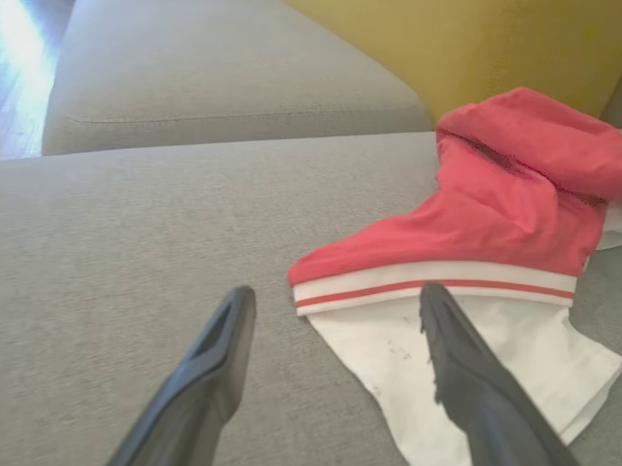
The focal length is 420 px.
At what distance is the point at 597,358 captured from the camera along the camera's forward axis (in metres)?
0.200

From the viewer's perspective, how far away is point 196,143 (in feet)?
1.841

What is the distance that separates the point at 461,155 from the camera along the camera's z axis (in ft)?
1.002

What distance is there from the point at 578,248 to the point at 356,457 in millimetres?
171

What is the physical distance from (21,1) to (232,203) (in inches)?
127.22

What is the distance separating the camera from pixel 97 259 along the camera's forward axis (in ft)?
0.814

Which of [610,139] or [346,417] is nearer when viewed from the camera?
[346,417]

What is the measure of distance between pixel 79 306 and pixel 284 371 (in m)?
0.113

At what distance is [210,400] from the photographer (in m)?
0.077

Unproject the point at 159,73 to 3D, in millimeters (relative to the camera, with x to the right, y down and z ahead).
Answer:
(-208, -219, 600)

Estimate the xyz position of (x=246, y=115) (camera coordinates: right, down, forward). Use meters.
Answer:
(-0.085, -0.157, 0.579)

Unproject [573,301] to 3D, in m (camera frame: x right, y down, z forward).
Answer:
(0.162, 0.042, 0.245)

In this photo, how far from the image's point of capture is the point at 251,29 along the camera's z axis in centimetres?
84.4

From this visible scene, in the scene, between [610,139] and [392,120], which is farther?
[392,120]

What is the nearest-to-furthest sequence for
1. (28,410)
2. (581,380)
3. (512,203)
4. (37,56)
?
(28,410) → (581,380) → (512,203) → (37,56)

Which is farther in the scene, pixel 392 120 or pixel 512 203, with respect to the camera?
pixel 392 120

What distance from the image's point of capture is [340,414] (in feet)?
0.588

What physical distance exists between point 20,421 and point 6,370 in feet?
0.096

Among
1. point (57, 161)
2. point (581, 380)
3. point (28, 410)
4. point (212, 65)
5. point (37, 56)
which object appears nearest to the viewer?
point (28, 410)

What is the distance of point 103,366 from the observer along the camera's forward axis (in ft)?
0.626

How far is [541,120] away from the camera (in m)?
0.285

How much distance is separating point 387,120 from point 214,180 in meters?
0.399

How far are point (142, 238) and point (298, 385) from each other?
0.467ft
